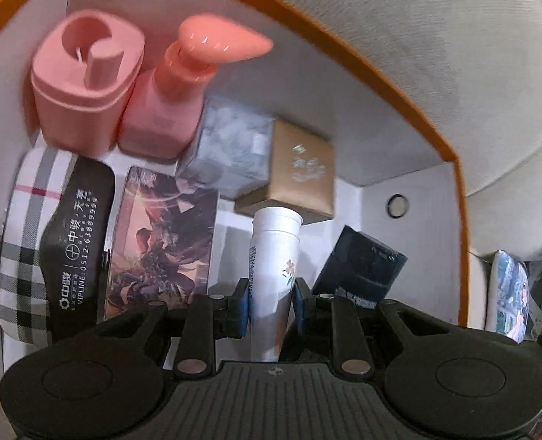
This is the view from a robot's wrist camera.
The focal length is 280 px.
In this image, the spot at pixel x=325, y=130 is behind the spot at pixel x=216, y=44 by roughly 9.0 centimetres.
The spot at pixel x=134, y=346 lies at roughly 6.5 centimetres from the camera.
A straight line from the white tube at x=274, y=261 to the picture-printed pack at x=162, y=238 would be 5.7 centimetres long.
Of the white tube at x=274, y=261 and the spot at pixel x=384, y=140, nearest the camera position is the white tube at x=274, y=261.
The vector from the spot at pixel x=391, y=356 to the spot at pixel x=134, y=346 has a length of 7.5 centimetres.
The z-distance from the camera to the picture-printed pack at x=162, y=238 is 13.2 centimetres.
